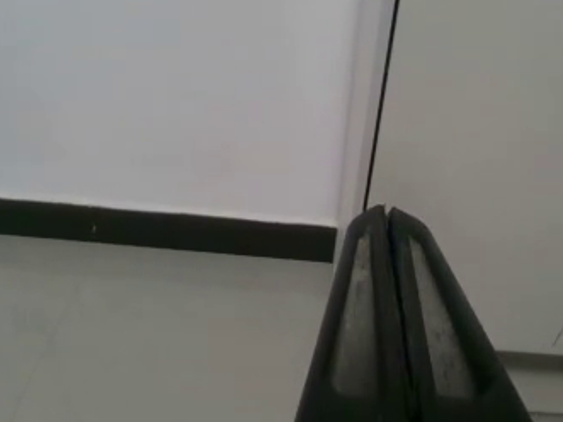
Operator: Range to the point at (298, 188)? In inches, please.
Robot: Looks like 32.4 inches.
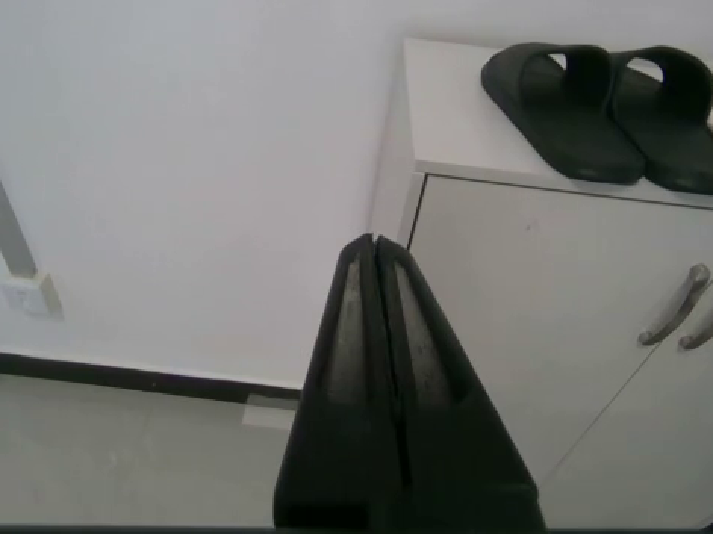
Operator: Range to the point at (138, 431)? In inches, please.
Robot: Looks like 36.6 inches.
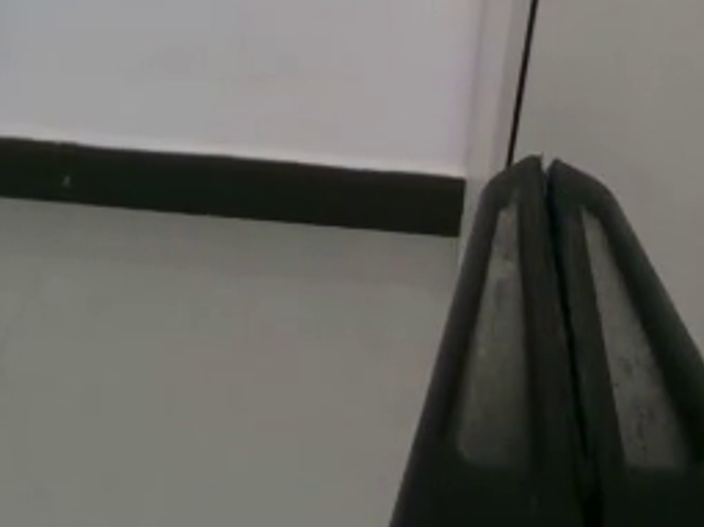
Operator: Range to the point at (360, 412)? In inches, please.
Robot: Looks like 29.1 inches.
